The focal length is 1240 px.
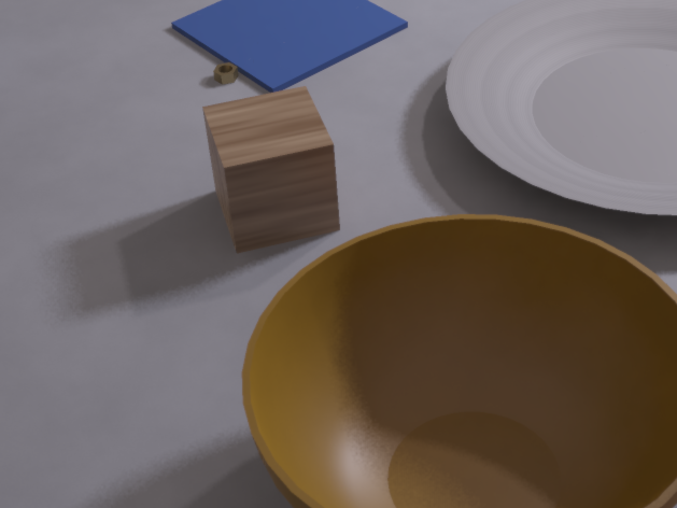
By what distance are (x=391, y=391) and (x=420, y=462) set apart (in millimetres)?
36

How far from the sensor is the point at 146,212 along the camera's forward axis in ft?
2.15

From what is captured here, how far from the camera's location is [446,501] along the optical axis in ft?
1.64

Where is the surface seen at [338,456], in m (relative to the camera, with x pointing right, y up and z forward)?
(0.000, -0.083, 0.508)

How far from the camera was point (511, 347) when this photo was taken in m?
0.54

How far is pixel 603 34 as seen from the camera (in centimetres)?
74.8

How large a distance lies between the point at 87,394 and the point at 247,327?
8.0 centimetres

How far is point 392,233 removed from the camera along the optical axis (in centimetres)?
52.6

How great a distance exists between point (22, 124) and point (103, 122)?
49mm

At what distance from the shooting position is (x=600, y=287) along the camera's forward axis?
1.697 ft

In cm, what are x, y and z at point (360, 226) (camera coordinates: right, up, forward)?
(1.1, 1.4, 63.8)

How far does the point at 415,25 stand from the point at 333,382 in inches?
13.13

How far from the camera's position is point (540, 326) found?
53.6 centimetres

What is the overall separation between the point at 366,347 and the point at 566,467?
0.10m

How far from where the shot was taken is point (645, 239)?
61.7 centimetres

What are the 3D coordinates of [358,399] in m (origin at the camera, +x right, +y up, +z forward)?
(0.009, -0.062, 0.528)

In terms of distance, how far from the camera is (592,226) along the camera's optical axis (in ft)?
2.06
